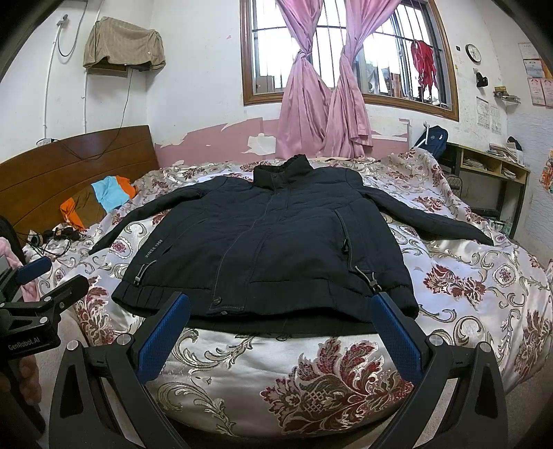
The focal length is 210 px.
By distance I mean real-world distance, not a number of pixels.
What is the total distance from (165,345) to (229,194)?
532 millimetres

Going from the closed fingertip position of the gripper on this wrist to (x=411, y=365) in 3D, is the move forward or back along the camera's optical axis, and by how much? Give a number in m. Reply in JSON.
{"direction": "back", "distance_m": 0.072}

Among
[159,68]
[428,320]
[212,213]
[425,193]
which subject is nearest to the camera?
[428,320]

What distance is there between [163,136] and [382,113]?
1765mm

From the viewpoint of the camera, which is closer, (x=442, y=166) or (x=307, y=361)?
(x=307, y=361)

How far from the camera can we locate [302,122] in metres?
1.307

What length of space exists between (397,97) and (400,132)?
28.8cm

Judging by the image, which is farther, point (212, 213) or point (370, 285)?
point (212, 213)

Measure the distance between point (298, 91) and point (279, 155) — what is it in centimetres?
49.5

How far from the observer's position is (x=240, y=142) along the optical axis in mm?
1489

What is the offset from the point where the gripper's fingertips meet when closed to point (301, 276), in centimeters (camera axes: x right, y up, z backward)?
(2.8, -1.5, -11.8)

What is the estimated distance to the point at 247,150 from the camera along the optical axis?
1512 millimetres

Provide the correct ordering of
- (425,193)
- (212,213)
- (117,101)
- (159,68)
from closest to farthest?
(212,213), (425,193), (117,101), (159,68)

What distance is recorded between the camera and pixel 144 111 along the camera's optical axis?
135.2 cm

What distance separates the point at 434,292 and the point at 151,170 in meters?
1.862

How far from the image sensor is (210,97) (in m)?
1.344

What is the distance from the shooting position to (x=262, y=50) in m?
1.173

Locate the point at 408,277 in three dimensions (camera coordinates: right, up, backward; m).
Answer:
(0.151, -0.052, -0.206)

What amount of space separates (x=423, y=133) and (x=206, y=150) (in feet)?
5.574

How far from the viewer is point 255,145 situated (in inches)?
58.54

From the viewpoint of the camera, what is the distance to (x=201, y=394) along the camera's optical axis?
184 millimetres

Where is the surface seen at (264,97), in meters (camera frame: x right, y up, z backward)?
(-0.087, 0.979, -1.316)

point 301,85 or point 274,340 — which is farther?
point 301,85

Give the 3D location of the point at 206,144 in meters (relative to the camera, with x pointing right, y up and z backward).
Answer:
(-0.560, 0.698, -1.525)

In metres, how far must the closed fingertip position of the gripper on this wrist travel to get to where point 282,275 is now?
0.126

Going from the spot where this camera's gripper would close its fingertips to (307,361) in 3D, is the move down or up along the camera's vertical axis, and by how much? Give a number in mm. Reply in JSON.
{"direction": "down", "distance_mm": 106}

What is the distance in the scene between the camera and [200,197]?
1.845ft
